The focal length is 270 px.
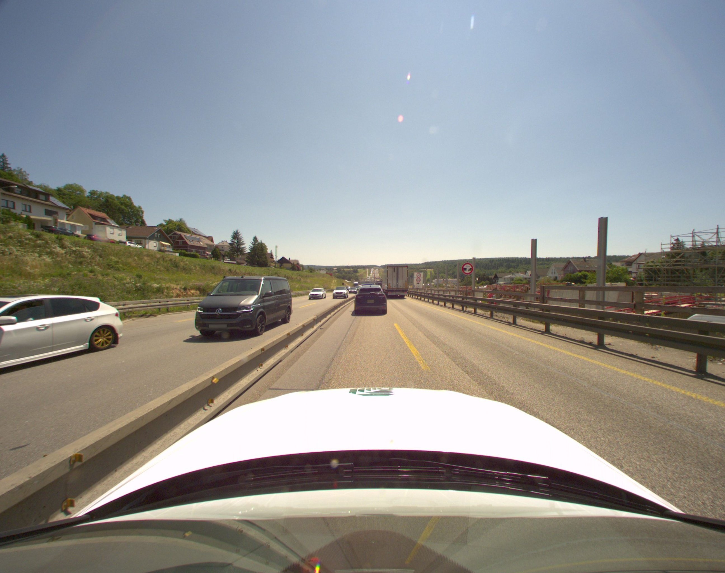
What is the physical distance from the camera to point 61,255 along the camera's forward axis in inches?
1153

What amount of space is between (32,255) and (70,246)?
7.14 metres

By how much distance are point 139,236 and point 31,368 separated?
90.4 meters

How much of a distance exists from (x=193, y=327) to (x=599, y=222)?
17.6m

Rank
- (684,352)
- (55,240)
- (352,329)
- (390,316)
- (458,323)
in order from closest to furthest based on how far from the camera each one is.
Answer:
(684,352) → (352,329) → (458,323) → (390,316) → (55,240)

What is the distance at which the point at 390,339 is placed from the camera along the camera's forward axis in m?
7.72

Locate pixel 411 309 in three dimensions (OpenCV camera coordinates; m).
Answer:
(2.84, 1.57, 17.38)

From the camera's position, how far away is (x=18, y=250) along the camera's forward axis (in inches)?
973

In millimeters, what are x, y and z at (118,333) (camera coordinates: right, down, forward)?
(-6719, 1288, 7323)

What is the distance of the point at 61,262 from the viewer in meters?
28.1

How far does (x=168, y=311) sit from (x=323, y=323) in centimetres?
1272

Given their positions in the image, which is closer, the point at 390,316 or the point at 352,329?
the point at 352,329

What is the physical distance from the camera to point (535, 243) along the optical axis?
55.5 ft

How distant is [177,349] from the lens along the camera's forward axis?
6.78 meters

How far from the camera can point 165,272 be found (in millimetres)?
46746

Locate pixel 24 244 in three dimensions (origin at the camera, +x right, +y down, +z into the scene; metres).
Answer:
(-33.24, -3.86, 26.29)

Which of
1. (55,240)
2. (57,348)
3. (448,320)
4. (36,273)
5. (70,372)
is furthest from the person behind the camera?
(55,240)

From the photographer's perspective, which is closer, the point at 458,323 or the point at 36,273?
the point at 458,323

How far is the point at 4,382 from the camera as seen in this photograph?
453 cm

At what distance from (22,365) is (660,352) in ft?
42.9

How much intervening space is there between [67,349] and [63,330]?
0.45 meters

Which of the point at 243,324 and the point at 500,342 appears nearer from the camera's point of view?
the point at 500,342

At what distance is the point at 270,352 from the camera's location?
512cm
